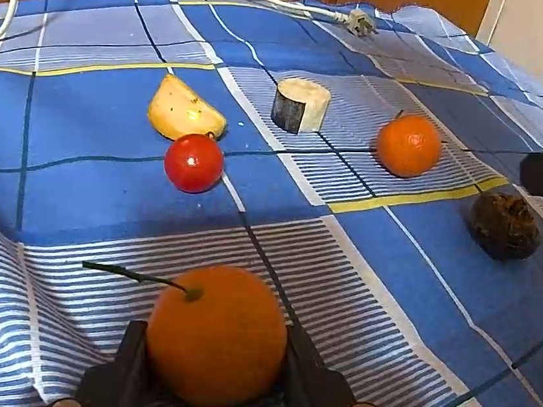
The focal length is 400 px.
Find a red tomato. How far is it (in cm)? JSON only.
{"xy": [192, 159], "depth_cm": 16.7}
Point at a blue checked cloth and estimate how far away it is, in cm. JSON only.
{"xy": [18, 156], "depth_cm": 17.6}
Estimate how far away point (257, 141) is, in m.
0.218
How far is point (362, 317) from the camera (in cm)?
14.0
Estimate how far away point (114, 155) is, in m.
0.188
